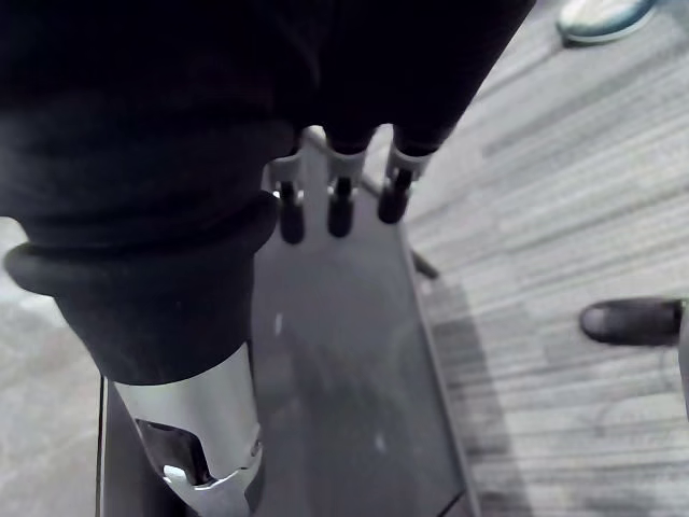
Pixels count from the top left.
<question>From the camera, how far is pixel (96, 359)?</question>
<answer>6.3 cm.</answer>
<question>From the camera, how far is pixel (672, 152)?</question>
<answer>48.4 cm.</answer>
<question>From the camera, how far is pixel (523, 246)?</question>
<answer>58.1 cm.</answer>
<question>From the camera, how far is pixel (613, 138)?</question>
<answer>53.2 cm.</answer>
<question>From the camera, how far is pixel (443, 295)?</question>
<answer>65.3 cm.</answer>
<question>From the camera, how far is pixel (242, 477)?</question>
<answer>9.1 cm.</answer>
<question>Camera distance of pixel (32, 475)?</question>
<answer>12.5 cm.</answer>
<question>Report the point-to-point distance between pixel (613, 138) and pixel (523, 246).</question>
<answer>21.6 cm.</answer>
